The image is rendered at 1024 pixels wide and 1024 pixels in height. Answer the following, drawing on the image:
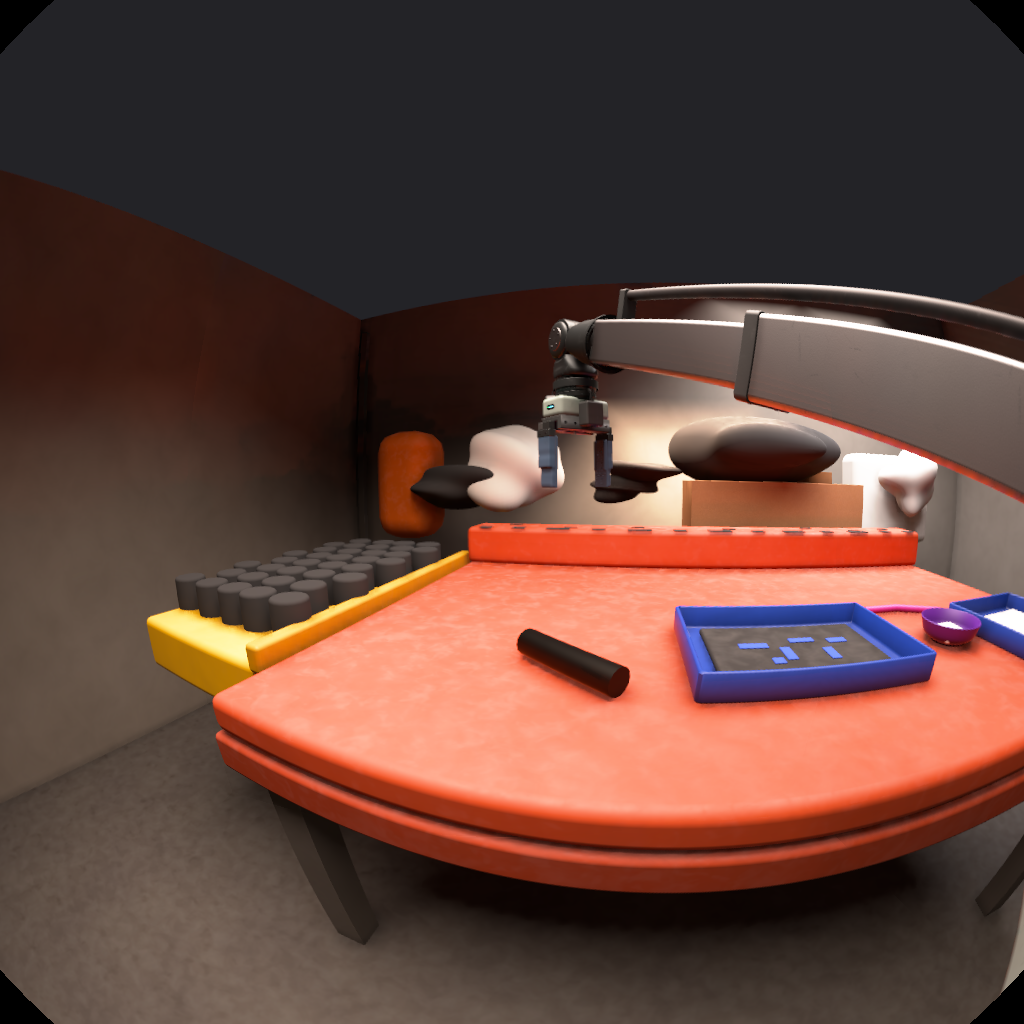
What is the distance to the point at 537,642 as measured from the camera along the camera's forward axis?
689mm

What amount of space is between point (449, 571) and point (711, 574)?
3.015 ft

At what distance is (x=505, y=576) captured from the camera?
137.3 centimetres

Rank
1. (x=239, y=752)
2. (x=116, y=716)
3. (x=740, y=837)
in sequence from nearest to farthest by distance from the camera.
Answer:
(x=740, y=837), (x=239, y=752), (x=116, y=716)

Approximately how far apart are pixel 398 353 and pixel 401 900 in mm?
3014

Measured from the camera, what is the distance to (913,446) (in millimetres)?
165

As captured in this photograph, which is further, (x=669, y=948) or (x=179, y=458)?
(x=179, y=458)

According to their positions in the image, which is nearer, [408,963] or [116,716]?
[408,963]

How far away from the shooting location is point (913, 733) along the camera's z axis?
0.306 metres

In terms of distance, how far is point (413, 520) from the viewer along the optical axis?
7.071 feet

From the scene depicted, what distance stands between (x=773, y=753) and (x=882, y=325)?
3.067 m

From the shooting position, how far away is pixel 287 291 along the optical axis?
80.38 inches

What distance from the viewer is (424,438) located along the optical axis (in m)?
2.167

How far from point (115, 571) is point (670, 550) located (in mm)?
2235

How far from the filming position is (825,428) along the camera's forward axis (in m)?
2.031

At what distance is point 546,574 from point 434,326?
6.816ft

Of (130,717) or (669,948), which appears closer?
(669,948)

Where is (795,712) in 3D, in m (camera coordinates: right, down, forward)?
(0.404, 0.286, 0.445)

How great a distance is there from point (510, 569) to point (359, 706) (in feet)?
3.203

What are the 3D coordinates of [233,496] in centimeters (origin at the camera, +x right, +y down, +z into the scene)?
(-145.9, -8.1, 183.2)

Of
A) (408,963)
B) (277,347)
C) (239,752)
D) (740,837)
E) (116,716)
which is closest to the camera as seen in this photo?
(740,837)

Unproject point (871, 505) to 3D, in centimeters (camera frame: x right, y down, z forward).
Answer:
(192.7, -3.5, 163.1)

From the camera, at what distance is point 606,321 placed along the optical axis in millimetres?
478
